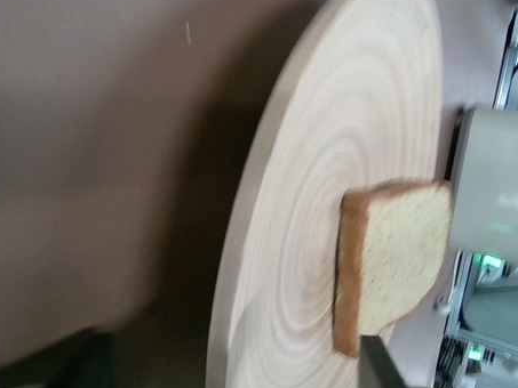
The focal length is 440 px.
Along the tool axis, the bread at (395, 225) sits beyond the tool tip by 13.7 cm.
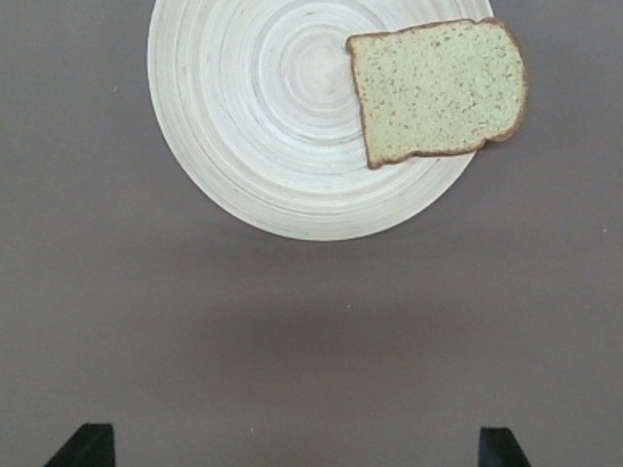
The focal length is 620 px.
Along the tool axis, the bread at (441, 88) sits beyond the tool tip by 36.1 cm.
